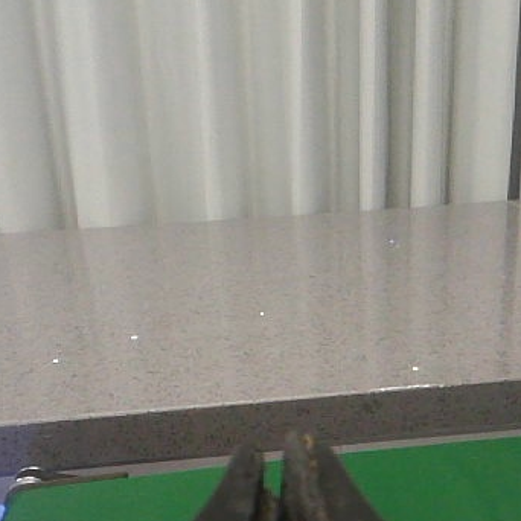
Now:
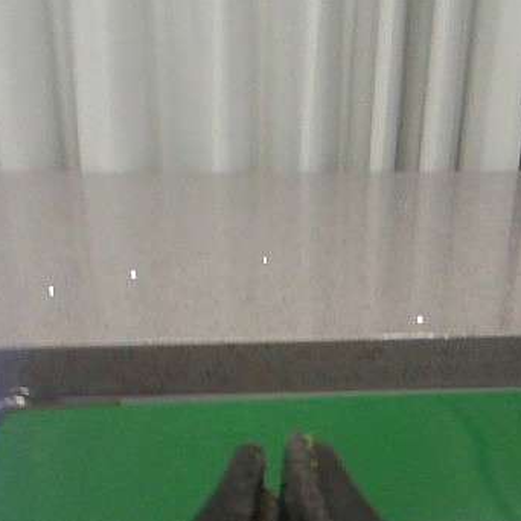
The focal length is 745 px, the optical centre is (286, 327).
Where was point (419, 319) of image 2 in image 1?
[415, 368]
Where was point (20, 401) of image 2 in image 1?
[31, 479]
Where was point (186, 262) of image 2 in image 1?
[186, 321]
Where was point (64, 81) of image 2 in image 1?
[58, 142]
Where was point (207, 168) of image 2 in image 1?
[202, 217]
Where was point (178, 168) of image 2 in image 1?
[174, 218]
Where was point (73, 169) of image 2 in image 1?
[71, 226]
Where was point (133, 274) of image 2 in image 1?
[134, 337]
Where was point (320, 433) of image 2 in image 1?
hidden
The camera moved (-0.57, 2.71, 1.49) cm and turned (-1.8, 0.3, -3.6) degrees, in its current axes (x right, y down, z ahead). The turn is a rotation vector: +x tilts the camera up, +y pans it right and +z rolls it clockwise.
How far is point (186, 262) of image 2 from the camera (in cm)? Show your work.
Same point in image 1: (186, 321)
Lens distortion: small
With the camera's turn undone = (186, 321) rotated by (1.8, -0.3, 3.6) degrees = (183, 291)
Shift in y = 291 - 262 = 29 px
Pixels from centre = 291 - 327 = -36 px
Depth = (focal length * move down - pixels from centre * move ahead) / shift = (745 * 2.71 - (-36) * 1.49) / 29 = (2018.95 - (-53.64)) / 29 = 2072.59 / 29 = 71.5 cm
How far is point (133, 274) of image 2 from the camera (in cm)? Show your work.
Same point in image 1: (134, 337)
Lens distortion: small
With the camera's turn undone = (134, 337) rotated by (1.8, -0.3, 3.6) degrees = (130, 304)
Shift in y = 304 - 274 = 30 px
Pixels from centre = 304 - 327 = -23 px
Depth = (focal length * move down - pixels from centre * move ahead) / shift = (745 * 2.71 - (-23) * 1.49) / 30 = (2018.95 - (-34.27)) / 30 = 2053.22 / 30 = 68.4 cm
